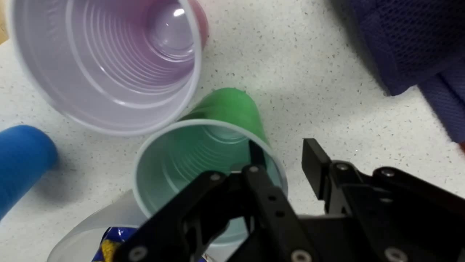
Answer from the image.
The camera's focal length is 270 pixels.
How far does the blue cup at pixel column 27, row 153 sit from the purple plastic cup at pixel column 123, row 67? It comes to 15.9 cm.
